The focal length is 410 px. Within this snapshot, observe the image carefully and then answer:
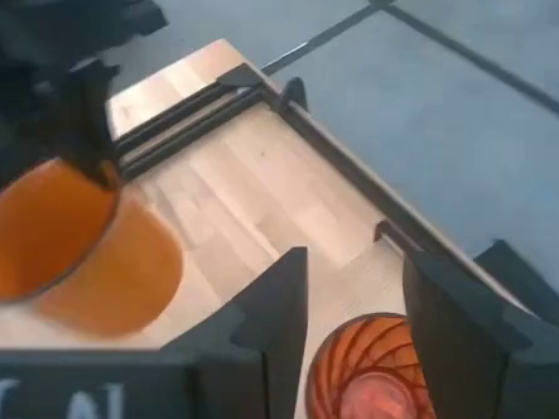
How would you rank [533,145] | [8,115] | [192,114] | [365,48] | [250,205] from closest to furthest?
[8,115], [250,205], [192,114], [533,145], [365,48]

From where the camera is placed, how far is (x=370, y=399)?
0.212 metres

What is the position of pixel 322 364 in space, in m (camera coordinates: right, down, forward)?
(0.024, 0.086, 0.227)

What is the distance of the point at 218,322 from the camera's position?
0.228 ft

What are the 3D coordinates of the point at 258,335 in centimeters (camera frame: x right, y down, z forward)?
(-0.3, 1.9, 6.5)

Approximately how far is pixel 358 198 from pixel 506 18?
209.4cm

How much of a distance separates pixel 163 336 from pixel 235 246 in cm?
14.3

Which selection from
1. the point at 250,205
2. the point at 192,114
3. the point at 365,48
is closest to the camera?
the point at 250,205

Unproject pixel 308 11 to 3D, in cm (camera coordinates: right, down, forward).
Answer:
(17.1, -114.3, 234.9)

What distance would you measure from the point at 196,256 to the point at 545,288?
2.335 ft

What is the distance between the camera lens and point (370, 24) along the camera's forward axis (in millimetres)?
2190

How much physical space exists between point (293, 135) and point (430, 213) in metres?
1.039

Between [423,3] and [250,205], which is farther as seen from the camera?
[423,3]

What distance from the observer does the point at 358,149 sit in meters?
1.749

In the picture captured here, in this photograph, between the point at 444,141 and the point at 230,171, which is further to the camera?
the point at 444,141

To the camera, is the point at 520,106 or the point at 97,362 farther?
the point at 520,106

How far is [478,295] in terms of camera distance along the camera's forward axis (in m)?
0.076

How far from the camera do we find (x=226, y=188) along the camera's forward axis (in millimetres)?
627

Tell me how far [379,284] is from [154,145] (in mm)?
466

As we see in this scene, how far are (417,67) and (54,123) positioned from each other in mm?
2002

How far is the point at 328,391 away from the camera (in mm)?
218

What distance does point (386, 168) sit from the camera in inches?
65.82

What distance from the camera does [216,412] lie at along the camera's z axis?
4.3 cm
